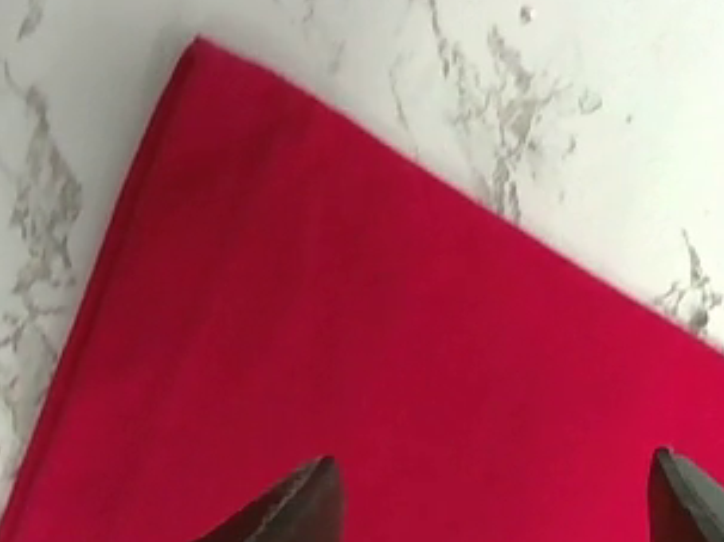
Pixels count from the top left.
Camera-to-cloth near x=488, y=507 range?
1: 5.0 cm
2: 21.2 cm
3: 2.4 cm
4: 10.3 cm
2
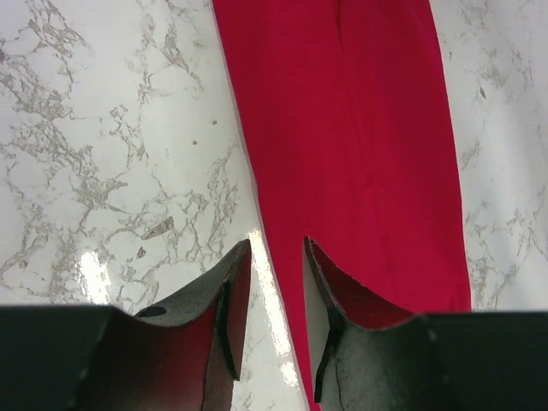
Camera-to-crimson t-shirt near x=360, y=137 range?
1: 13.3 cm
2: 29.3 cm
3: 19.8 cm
2
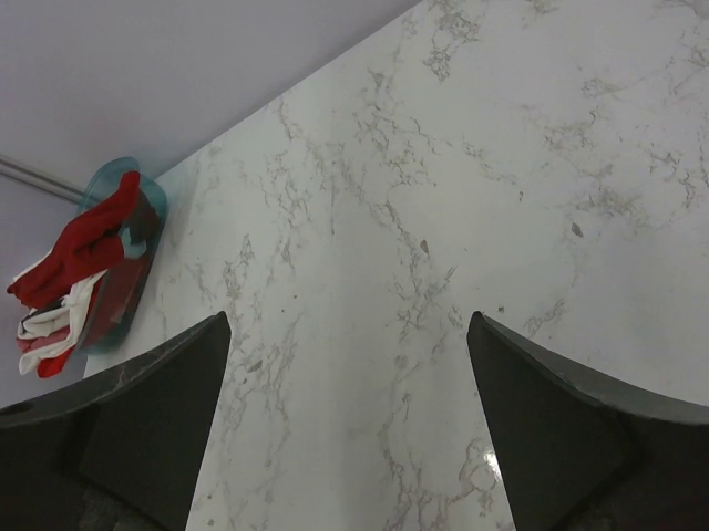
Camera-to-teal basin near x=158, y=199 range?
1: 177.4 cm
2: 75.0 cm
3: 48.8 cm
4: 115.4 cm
2
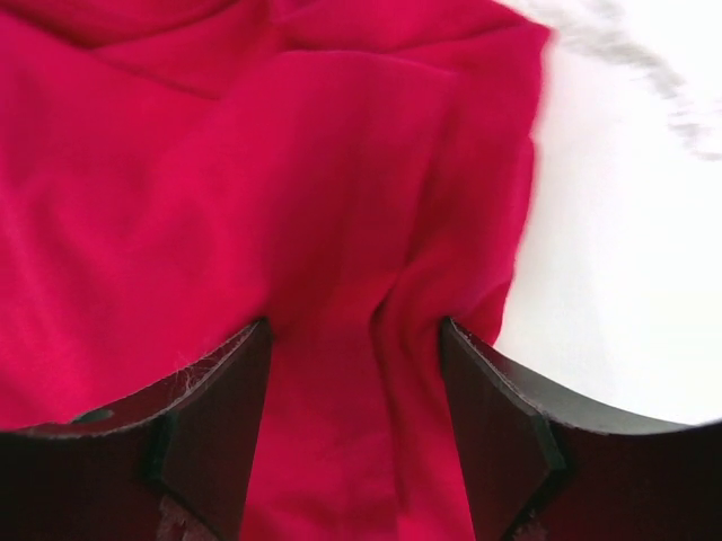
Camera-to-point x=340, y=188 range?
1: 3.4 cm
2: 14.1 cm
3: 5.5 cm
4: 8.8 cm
2
